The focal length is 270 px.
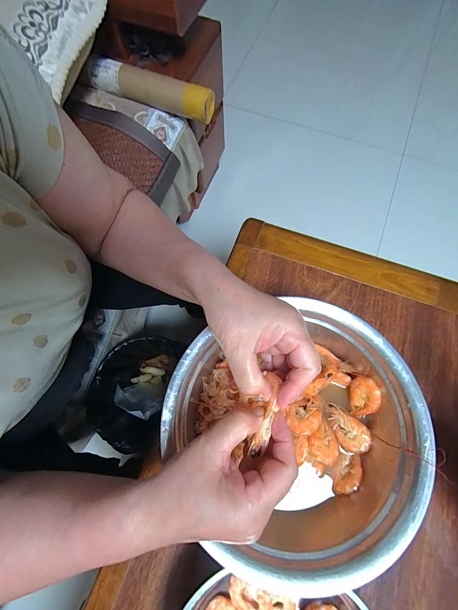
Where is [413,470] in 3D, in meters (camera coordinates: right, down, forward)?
(0.172, 0.154, 0.248)

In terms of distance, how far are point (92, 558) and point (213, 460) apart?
0.115 m

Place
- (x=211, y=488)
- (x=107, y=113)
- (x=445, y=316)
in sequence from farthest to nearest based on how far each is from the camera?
(x=107, y=113) > (x=445, y=316) > (x=211, y=488)

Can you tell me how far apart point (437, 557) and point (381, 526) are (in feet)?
0.406

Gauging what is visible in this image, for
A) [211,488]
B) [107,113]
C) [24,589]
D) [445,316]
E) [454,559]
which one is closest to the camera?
[211,488]

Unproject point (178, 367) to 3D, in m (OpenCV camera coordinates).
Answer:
(-0.051, 0.063, 0.270)

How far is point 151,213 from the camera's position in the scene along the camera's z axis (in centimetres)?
31.0

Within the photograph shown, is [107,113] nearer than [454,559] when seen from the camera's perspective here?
No

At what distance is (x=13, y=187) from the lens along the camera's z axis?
207 millimetres

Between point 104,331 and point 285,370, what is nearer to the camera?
point 285,370

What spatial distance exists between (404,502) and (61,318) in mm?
370

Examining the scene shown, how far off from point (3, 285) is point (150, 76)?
56.3 centimetres

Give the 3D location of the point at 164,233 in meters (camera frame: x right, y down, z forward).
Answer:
(-0.069, -0.077, 0.285)

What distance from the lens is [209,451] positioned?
0.627 ft

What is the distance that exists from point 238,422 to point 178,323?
65.1 cm

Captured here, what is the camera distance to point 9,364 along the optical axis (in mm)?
227

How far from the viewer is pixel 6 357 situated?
0.226 meters

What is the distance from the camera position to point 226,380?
0.304 m

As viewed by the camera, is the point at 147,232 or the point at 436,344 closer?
the point at 147,232

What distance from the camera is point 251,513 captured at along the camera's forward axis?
173mm

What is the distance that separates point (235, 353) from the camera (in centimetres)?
20.9

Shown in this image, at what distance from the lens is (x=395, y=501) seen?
244mm

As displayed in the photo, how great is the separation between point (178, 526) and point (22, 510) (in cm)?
14.9
